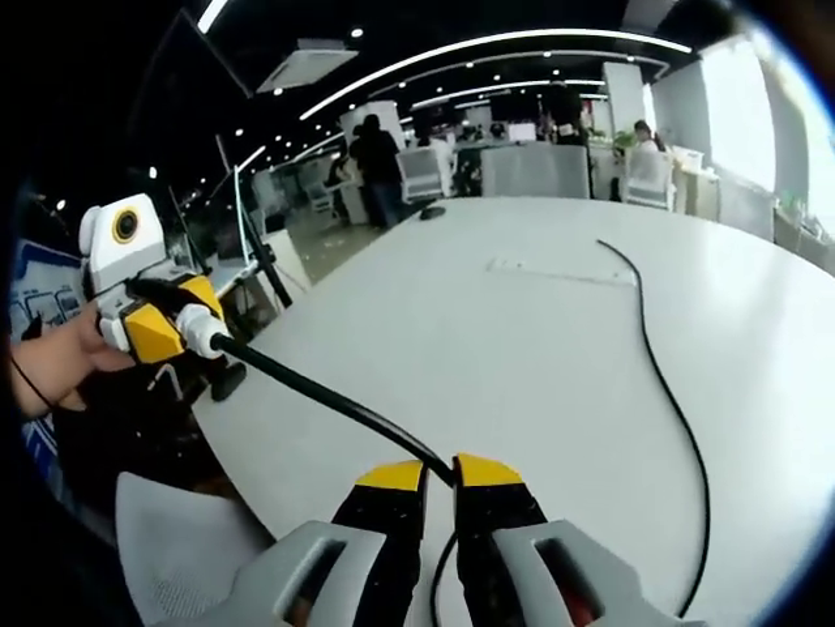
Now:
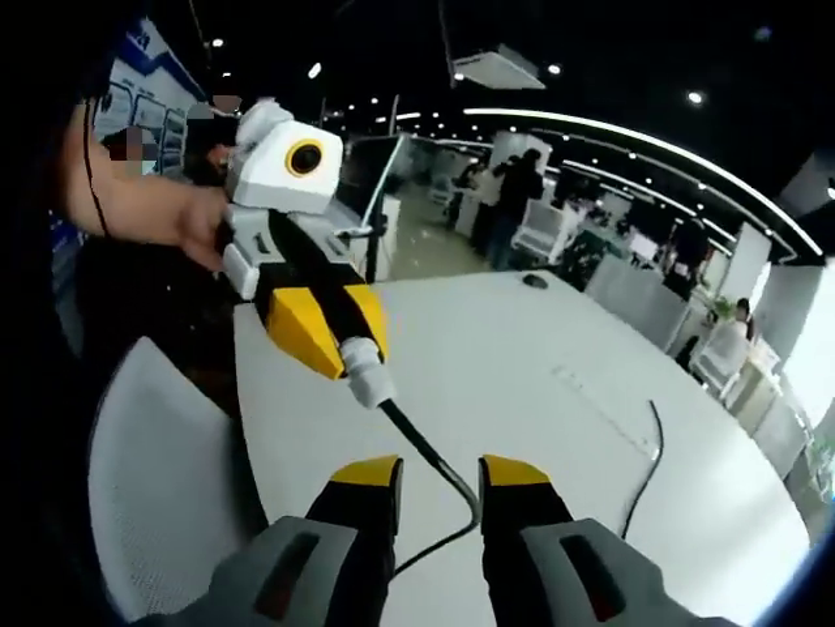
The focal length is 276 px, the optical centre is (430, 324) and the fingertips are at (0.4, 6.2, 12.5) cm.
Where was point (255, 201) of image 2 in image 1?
[109, 282]
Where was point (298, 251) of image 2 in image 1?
[144, 289]
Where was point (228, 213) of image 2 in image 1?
[97, 304]
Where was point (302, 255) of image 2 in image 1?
[147, 289]
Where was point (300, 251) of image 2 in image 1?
[146, 288]
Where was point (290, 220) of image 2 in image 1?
[141, 278]
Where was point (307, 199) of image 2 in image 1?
[144, 255]
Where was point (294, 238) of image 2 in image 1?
[142, 285]
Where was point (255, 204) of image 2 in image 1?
[110, 284]
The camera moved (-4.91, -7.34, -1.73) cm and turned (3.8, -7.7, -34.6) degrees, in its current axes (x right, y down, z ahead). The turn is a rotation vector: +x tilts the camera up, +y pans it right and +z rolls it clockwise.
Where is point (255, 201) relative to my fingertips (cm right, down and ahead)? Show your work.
Same point in image 1: (109, 282)
Lens distortion: too large to triangulate
Depth ≈ 14.1 cm
Right of the camera ≈ -11.5 cm
Down from the camera ≈ -8.0 cm
From the fingertips = (right, down, depth) - fingertips = (-11.5, -8.0, 14.1) - (0.4, 6.2, 12.5) = (-11.9, -14.2, 1.6) cm
Between the fingers? no
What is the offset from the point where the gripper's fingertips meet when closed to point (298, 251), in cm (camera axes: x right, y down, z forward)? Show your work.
Same point in image 1: (144, 289)
Lens distortion: too large to triangulate
Depth ≈ 16.3 cm
Right of the camera ≈ -8.7 cm
Down from the camera ≈ -4.8 cm
From the fingertips = (right, down, depth) - fingertips = (-8.7, -4.8, 16.3) - (0.4, 6.2, 12.5) = (-9.1, -11.0, 3.8) cm
Between the fingers? no
